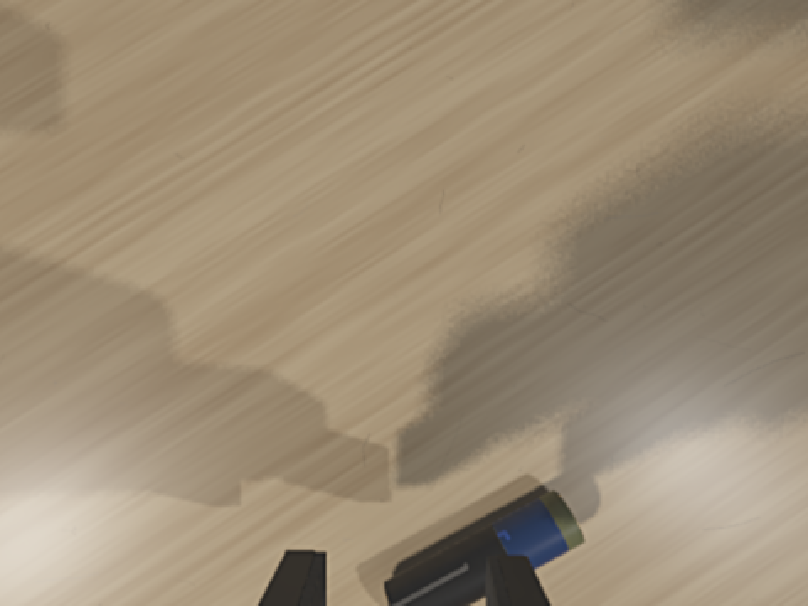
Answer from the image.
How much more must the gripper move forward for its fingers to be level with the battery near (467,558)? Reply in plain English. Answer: For the fingertips to be even with the battery near (467,558), the arm must advance 2.7 cm.
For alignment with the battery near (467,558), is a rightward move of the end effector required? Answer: Yes.
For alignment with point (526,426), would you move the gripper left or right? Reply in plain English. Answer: To bring the tool in line with point (526,426), nudge it right.
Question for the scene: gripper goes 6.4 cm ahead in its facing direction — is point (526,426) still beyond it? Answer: No.
